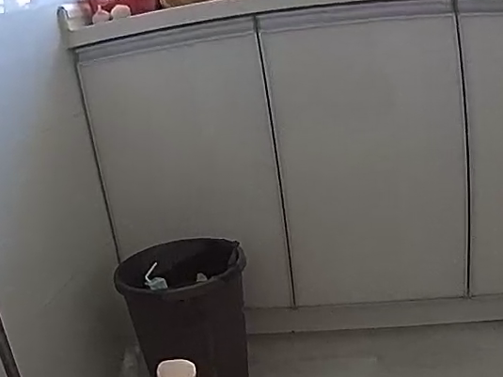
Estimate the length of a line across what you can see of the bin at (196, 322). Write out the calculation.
Actual size ≈ 21.6 cm
Edges: (132, 323), (244, 321)
Apparent size = √((244 − 132)² + (323 − 321)²) = 112 px
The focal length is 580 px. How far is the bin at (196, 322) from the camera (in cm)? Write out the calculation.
Depth = focal length × actual size / apparent size = 580 × 21.6 / 112 = 111.9 cm
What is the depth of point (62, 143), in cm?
114.1
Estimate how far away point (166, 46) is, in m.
1.134
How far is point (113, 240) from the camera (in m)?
1.350
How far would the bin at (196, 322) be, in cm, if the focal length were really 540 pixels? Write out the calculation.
Depth = focal length × actual size / apparent size = 540 × 21.6 / 112 = 104.1 cm
